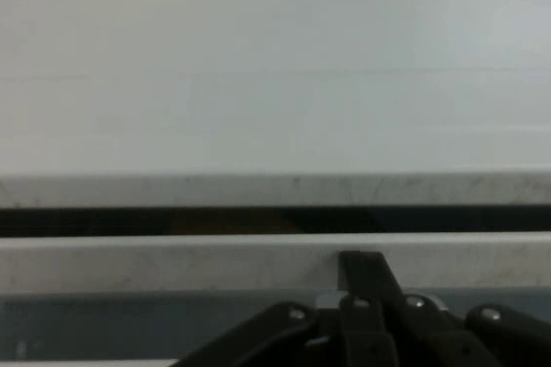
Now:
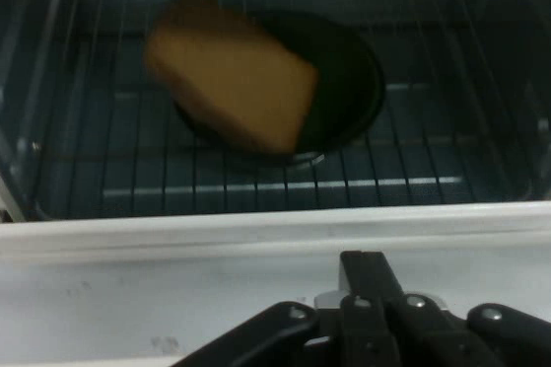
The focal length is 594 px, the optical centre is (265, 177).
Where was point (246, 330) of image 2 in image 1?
on the gripper
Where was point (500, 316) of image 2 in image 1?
on the gripper
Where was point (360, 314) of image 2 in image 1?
on the gripper
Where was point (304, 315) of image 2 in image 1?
on the gripper
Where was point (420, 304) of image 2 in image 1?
on the gripper
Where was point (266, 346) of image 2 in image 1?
on the gripper
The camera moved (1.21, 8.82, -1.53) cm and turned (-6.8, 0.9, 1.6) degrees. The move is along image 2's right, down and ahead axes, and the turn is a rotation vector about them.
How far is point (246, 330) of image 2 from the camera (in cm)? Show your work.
Same point in image 1: it moves with the camera, so can't triangulate
Estimated depth ≈ 12.6 cm
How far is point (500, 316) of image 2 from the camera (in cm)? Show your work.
Same point in image 1: it moves with the camera, so can't triangulate
Estimated depth ≈ 13.5 cm
